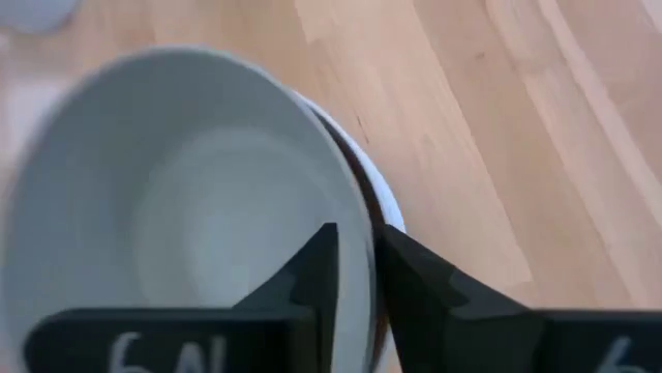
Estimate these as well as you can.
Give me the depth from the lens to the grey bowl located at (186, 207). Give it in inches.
It's 6.6in away.
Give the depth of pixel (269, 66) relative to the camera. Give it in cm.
29.0cm.
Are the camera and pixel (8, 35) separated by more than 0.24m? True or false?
True.
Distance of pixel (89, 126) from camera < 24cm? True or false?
True.
